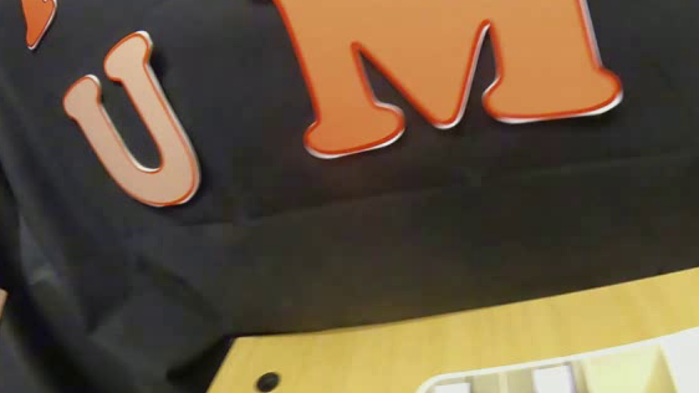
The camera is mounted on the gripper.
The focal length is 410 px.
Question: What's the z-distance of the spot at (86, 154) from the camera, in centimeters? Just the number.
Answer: 56.8

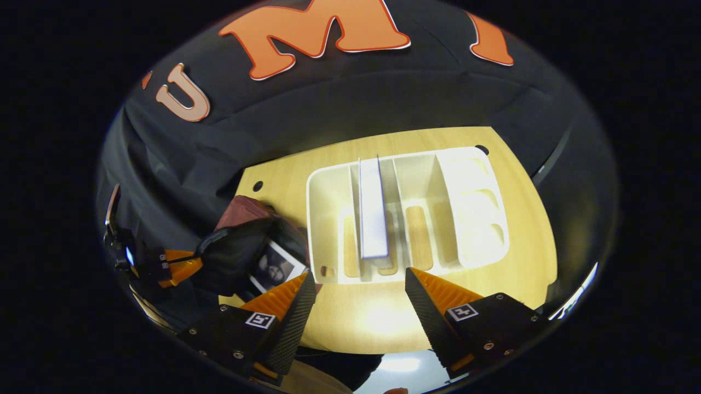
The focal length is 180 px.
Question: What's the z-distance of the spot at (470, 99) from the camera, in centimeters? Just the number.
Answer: 35.1

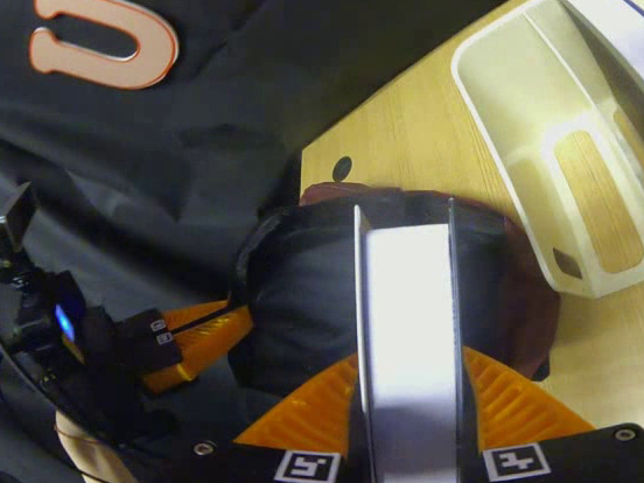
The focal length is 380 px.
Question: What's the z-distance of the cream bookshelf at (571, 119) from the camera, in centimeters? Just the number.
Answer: 33.5

